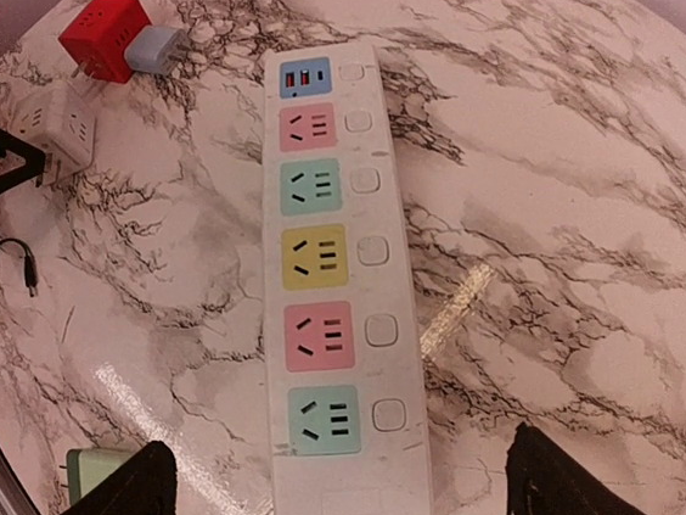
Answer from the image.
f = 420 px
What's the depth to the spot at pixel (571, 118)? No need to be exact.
~27 cm.

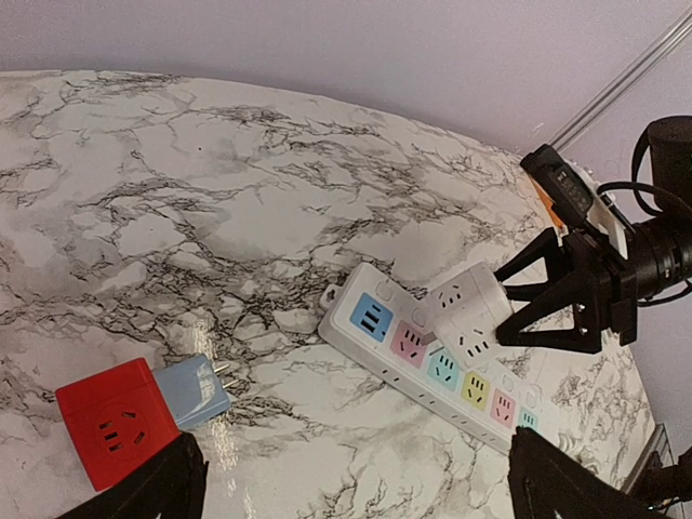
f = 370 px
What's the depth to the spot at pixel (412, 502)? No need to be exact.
~26 cm.

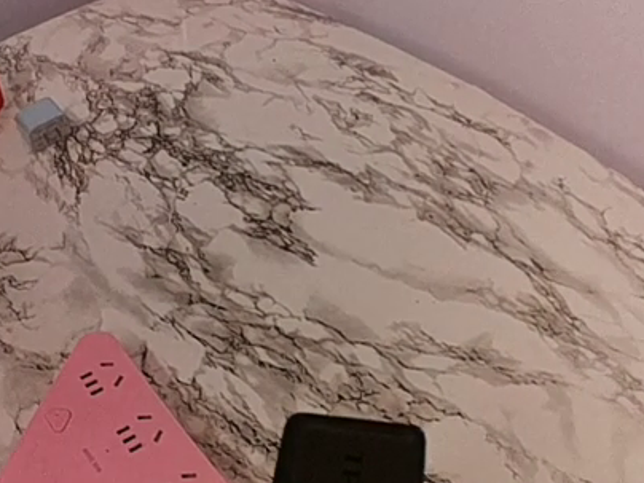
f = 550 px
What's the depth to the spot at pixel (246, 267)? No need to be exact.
~39 cm.

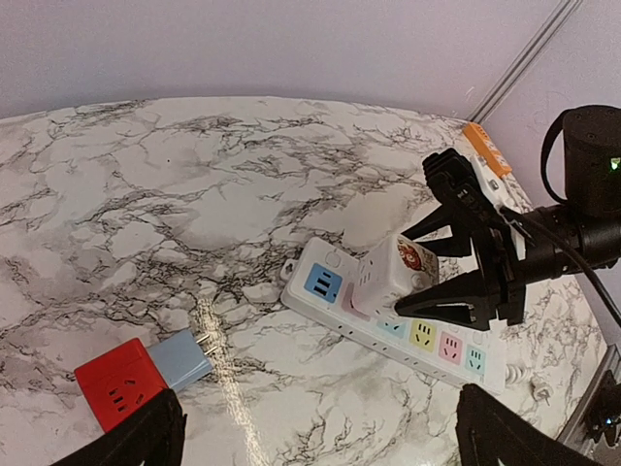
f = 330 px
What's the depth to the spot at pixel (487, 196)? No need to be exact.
~17 cm.

